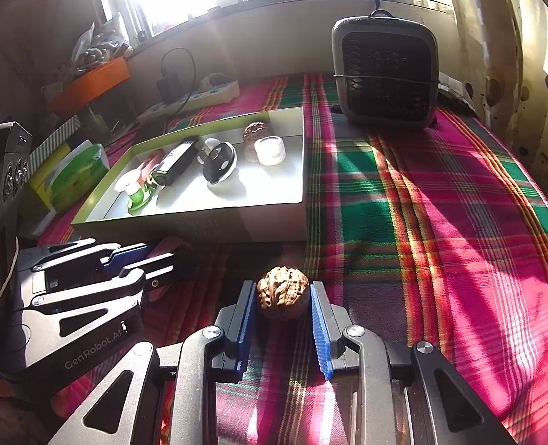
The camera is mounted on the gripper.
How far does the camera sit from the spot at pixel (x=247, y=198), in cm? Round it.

19 centimeters.

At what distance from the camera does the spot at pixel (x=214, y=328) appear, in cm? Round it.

8 centimeters.

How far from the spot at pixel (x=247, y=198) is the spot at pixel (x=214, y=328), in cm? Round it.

13 centimeters.

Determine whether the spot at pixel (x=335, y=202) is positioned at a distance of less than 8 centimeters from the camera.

No.

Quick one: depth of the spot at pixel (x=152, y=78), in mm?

499 millimeters.

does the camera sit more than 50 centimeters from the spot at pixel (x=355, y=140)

No.

